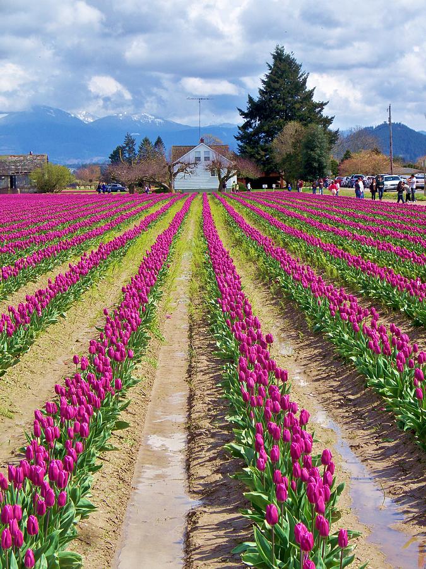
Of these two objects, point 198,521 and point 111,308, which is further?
point 111,308

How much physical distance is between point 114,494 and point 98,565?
0.95 m

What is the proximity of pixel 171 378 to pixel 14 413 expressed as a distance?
6.73ft

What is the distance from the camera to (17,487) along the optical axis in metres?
3.98

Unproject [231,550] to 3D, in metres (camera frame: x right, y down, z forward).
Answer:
(0.12, 1.77, 4.25)

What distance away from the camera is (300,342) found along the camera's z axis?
31.4ft

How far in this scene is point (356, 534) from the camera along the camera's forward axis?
4.05m

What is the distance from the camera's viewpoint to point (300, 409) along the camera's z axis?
6.75 meters

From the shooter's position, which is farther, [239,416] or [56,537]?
[239,416]

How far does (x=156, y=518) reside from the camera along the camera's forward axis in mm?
4766

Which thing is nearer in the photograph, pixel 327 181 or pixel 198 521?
pixel 198 521

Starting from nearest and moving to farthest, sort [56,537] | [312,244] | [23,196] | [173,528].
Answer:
[56,537] → [173,528] → [312,244] → [23,196]

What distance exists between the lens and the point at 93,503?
4.88 metres

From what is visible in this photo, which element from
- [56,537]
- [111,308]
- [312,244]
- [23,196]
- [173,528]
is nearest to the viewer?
[56,537]

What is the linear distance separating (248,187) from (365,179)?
49.1 ft

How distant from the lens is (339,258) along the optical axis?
1459cm

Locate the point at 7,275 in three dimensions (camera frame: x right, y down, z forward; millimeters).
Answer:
(-3941, -176, 12266)

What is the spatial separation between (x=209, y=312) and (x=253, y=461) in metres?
6.55

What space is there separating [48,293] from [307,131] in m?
67.1

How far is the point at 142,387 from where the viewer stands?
24.9 feet

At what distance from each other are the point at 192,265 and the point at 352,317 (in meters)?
9.14

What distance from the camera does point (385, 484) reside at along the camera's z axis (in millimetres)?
5160

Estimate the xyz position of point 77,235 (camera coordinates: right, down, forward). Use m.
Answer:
(-4.59, -1.66, 21.67)
